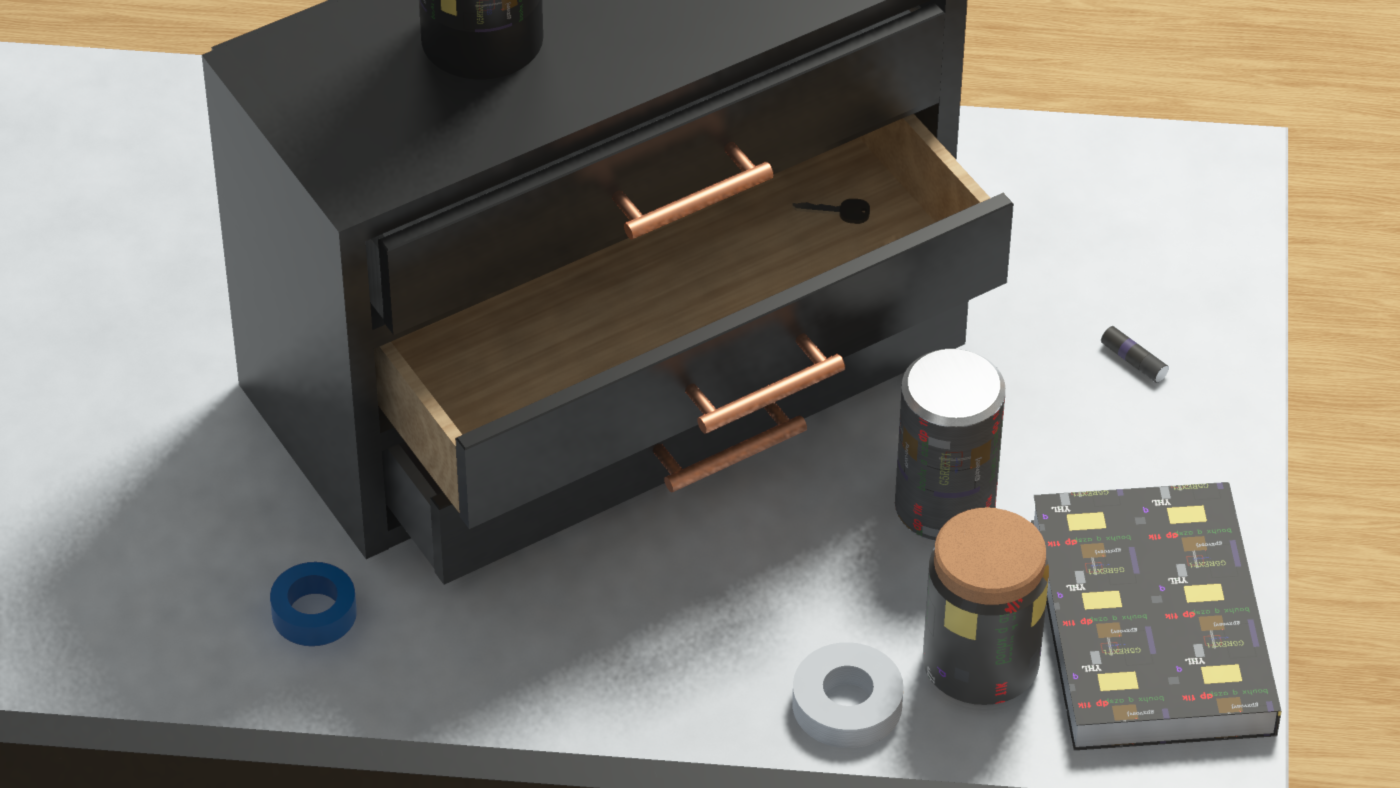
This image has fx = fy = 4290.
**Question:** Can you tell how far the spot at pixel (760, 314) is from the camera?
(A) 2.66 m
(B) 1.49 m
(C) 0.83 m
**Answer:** A

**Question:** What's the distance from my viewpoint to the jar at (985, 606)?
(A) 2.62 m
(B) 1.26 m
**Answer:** A

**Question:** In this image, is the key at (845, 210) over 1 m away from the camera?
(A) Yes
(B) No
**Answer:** A

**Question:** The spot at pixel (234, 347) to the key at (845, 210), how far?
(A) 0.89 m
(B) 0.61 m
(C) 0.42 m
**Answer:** C

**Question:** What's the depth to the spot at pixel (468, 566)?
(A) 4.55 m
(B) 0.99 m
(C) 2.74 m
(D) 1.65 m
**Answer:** C

